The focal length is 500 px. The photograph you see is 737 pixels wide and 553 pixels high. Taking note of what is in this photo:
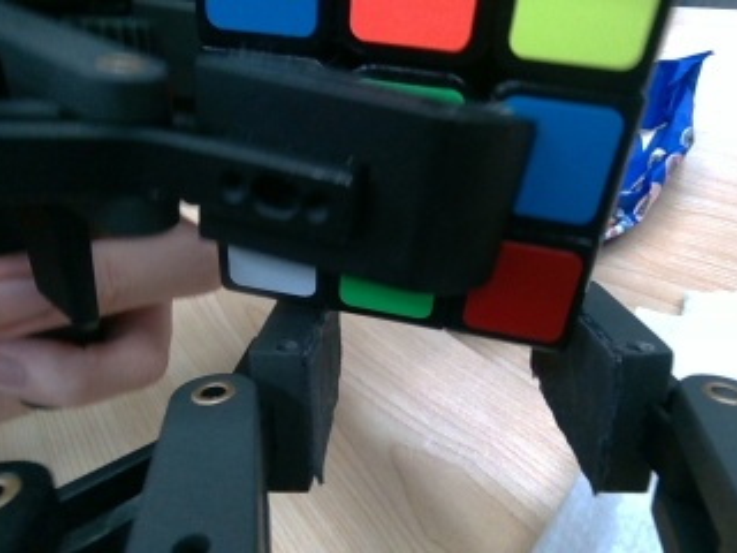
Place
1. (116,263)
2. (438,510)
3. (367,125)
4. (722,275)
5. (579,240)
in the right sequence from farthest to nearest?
1. (722,275)
2. (438,510)
3. (116,263)
4. (579,240)
5. (367,125)

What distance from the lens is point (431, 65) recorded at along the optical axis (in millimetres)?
61

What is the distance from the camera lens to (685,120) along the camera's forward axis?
0.771 feet

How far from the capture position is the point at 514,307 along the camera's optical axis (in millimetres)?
76

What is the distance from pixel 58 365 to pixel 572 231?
0.106 meters

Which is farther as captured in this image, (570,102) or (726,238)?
(726,238)

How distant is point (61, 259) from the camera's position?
72 mm

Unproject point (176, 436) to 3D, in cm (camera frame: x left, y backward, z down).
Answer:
(2.5, -6.8, 2.1)

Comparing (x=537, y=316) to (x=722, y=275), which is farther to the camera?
(x=722, y=275)

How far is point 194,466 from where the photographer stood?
6.2 centimetres

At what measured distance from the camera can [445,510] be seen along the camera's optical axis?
0.153 metres

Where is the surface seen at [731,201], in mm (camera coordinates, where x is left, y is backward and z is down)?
(-173, -228, -36)

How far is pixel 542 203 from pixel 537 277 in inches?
0.46

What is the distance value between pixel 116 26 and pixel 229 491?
8.0 cm

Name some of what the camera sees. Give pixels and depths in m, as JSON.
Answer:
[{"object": "cube", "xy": [567, 162], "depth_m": 0.063}]

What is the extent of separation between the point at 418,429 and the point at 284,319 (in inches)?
4.04

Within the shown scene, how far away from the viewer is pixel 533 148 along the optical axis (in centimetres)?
6.2

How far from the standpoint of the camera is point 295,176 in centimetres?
4.7
